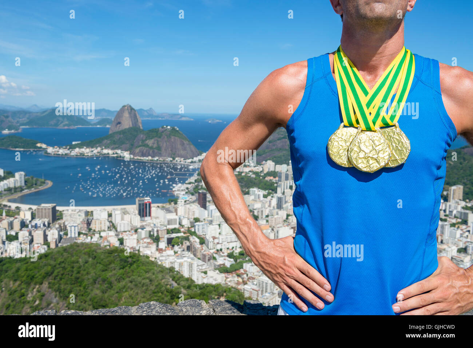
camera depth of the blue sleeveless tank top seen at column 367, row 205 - 921 millimetres
